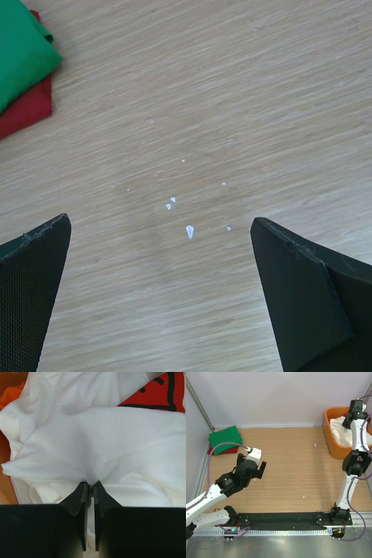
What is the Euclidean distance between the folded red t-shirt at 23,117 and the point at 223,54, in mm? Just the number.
294

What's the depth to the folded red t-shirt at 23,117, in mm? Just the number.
426

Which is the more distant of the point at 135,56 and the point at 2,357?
point at 135,56

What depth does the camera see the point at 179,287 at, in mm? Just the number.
358

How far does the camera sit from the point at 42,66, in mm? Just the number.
415

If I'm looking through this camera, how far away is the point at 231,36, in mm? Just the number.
411

